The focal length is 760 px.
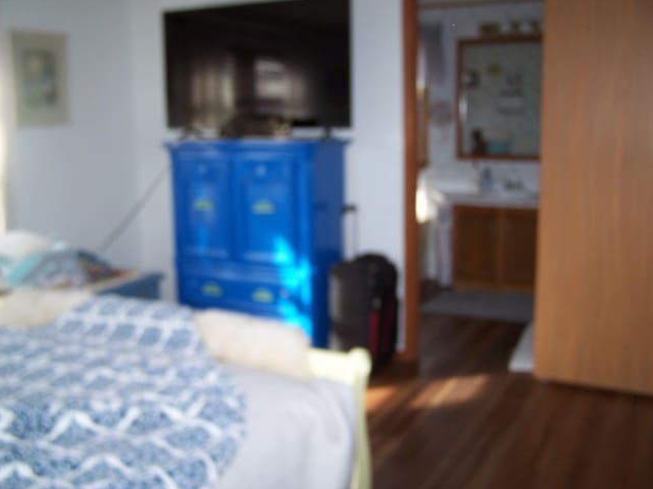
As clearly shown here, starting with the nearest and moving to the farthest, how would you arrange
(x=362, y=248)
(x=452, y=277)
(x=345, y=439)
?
(x=345, y=439) → (x=362, y=248) → (x=452, y=277)

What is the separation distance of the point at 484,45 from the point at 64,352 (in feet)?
16.1

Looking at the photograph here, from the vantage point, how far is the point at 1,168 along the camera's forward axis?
4.31m

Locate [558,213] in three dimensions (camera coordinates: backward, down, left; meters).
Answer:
(-4.03, -0.17, -1.22)

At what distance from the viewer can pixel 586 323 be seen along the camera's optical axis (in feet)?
13.3

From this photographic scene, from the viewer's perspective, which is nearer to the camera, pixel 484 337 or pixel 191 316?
pixel 191 316

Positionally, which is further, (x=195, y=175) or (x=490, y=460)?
(x=195, y=175)

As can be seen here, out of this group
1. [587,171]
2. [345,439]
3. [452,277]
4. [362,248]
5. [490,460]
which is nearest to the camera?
[345,439]

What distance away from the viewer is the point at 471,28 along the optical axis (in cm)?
637

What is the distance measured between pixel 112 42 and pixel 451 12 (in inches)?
114

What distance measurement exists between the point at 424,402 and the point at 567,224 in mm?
1195

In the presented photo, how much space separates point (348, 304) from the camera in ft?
13.8

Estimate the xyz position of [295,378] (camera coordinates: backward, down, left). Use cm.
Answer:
(-232, 41, 9)

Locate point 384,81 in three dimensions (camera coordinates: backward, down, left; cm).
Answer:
(-441, -94, -33)

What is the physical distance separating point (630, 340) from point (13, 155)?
11.6ft

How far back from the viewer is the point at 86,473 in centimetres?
169

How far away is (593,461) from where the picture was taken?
3233mm

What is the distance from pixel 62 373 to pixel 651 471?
236 centimetres

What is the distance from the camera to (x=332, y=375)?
240 cm

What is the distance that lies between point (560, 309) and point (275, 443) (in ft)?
8.37

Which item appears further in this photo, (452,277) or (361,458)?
(452,277)

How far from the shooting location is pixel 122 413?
1.96m

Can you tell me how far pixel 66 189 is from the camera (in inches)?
185
